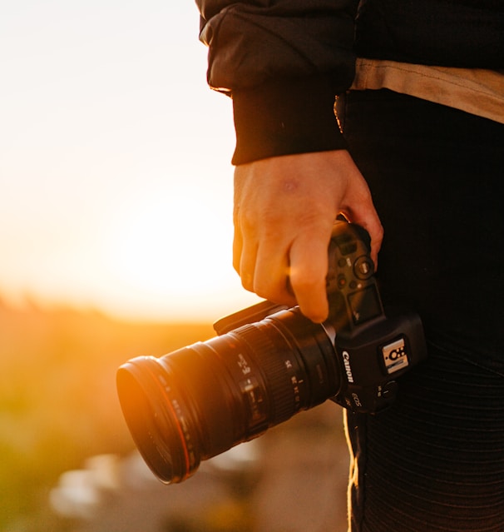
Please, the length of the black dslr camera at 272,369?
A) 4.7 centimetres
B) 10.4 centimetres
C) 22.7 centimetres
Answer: C
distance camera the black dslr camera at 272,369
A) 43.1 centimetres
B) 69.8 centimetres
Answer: B
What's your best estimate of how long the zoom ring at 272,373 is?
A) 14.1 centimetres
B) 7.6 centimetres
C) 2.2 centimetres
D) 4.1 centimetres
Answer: B
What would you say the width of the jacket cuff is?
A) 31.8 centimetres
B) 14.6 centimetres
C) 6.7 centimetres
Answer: C
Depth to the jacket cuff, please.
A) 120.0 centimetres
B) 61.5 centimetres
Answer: B
